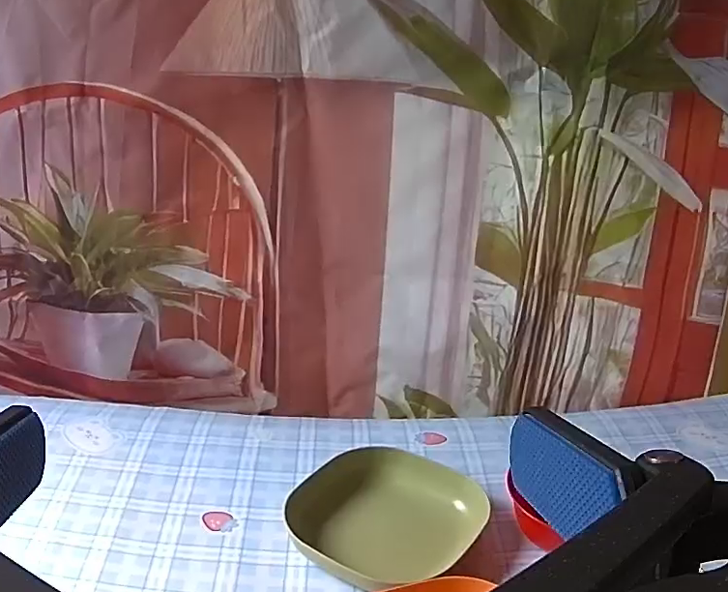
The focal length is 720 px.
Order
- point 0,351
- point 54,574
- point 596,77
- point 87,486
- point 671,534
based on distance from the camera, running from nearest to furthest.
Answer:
point 671,534
point 54,574
point 87,486
point 596,77
point 0,351

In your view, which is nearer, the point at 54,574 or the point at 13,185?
the point at 54,574

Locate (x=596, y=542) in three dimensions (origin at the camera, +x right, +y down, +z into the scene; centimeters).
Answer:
(2.8, 3.0, 8.0)

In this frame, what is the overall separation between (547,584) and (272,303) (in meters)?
0.725

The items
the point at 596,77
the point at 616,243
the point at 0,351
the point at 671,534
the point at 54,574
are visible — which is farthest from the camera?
the point at 0,351

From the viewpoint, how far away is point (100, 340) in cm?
79.9

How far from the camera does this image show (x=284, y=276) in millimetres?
771

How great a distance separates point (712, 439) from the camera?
0.695 m

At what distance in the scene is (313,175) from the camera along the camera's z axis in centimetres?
72.1

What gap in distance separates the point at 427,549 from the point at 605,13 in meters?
0.518

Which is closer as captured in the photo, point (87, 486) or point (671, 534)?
point (671, 534)

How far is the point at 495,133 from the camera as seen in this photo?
701mm

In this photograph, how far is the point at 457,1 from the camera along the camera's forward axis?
0.644 m

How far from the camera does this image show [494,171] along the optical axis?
718mm

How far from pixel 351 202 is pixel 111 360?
0.338m

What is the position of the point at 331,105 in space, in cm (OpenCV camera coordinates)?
(-3.0, -18.5, 68.9)

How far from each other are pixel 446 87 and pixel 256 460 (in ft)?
1.306

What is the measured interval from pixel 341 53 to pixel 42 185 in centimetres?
35.4

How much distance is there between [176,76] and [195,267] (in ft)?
0.677

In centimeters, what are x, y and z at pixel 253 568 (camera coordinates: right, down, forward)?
(-8.1, 21.3, 53.2)

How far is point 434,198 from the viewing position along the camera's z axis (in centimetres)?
73.2

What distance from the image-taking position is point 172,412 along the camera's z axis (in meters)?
0.734
